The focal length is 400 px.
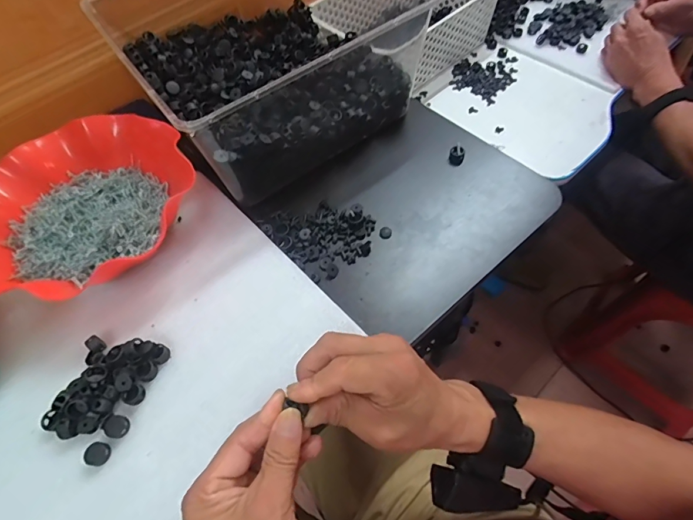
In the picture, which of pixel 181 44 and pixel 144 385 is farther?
pixel 181 44

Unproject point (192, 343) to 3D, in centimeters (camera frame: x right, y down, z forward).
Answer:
(-14.3, 7.7, 37.2)

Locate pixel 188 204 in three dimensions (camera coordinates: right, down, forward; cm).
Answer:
(-18.3, -6.5, 45.9)

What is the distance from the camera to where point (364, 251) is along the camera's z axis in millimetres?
417

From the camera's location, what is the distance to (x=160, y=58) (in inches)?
19.62

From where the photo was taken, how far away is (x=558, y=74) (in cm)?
71.4

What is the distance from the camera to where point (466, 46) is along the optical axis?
2.416ft

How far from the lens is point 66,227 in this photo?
42.2 cm

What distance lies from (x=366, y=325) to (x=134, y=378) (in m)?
0.211

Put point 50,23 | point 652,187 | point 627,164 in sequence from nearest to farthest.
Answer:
point 50,23
point 652,187
point 627,164

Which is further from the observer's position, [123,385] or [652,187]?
[652,187]

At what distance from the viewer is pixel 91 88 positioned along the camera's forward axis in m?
0.540

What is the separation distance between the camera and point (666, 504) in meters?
0.303

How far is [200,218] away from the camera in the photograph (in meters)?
0.446

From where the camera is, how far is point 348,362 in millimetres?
264

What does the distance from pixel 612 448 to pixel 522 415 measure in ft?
0.229

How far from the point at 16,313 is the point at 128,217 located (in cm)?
15.2

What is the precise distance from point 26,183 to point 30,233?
0.069 meters

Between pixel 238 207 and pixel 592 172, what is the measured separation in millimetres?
680

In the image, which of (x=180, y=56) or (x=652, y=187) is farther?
(x=652, y=187)

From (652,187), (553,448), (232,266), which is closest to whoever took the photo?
(553,448)

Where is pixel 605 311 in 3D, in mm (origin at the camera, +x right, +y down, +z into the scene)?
(592, 116, 911)

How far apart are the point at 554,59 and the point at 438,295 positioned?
61.3 cm
